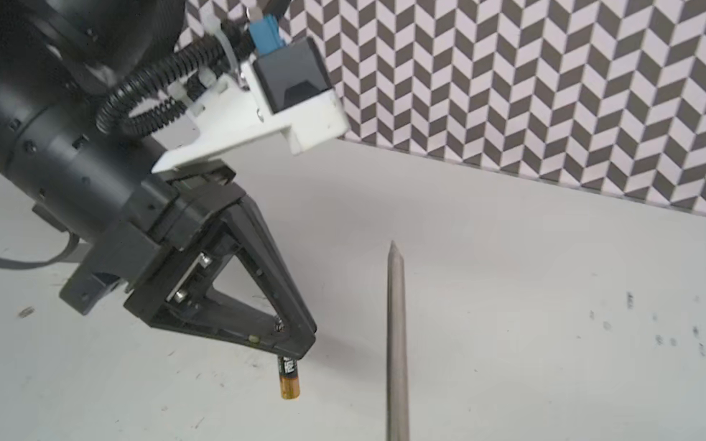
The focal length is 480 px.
How far away does the spot at x=103, y=1 sit from the point where this was shot?

Approximately 0.212 m.

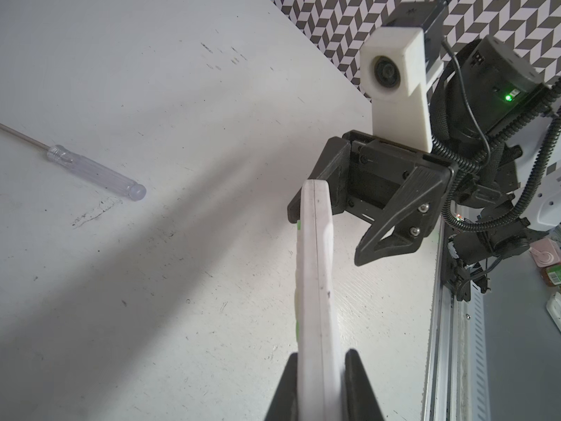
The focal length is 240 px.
How far away does the spot at x=46, y=368 sit from the point where this was shot?

Approximately 0.179 m.

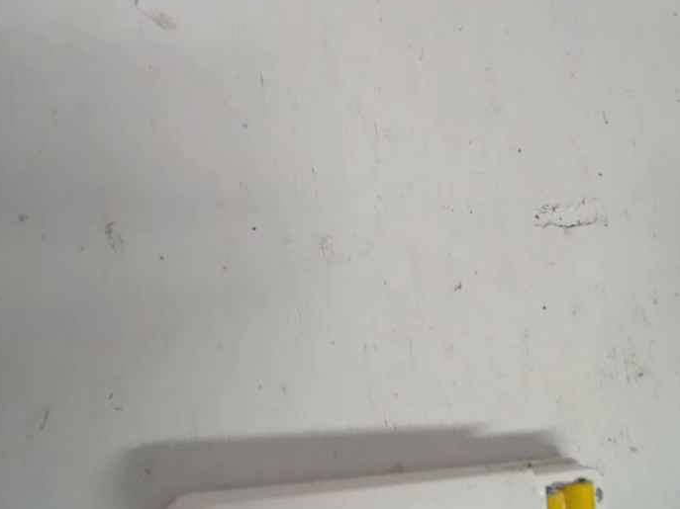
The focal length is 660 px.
How far away does the spot at x=359, y=23 sit from the point where this was shot?

Approximately 0.197 m.

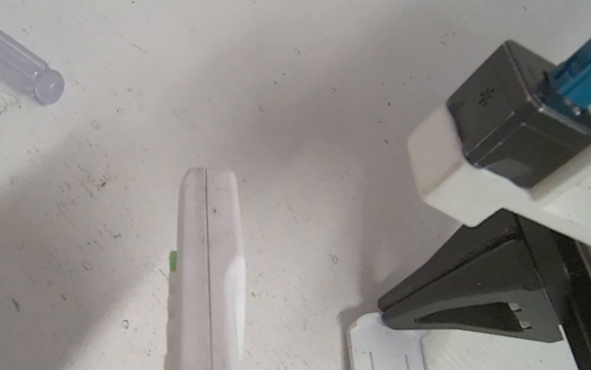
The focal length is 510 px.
How far away does the spot at x=58, y=74 sit from the point where this was shot?

Approximately 0.235 m.

